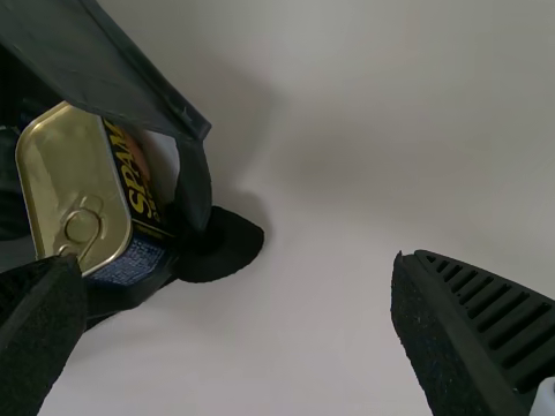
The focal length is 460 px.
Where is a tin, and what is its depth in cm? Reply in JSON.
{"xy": [94, 209], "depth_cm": 22.5}
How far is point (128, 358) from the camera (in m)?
0.253
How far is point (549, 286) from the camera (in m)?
0.201
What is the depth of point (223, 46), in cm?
28.0
